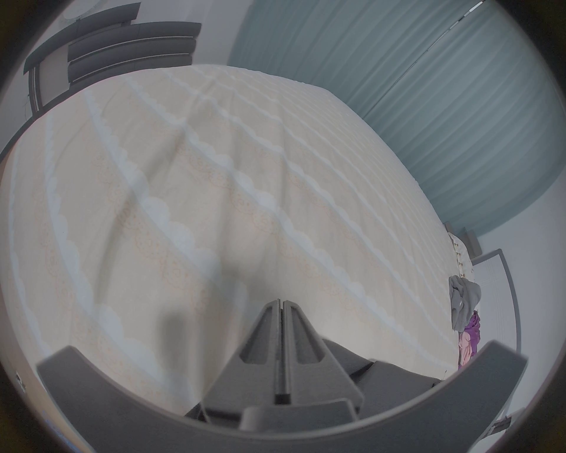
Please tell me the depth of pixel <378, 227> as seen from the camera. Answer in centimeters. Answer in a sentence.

Pixel <378, 227> lies at roughly 23.2 centimeters from the camera.

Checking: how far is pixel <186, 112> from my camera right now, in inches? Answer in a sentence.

Along the camera's viewing axis, pixel <186, 112> is 6.0 inches out.

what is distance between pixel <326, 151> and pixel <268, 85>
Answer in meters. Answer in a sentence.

As the crow flies, pixel <326, 151> to pixel <268, 85> is 0.283 meters.

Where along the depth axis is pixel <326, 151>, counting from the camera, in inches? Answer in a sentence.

The distance between the lens and pixel <326, 151> is 10.2 inches.

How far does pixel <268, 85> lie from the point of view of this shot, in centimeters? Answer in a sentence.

Measured from the camera, pixel <268, 85> is 32.7 centimeters away.

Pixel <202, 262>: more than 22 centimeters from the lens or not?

no

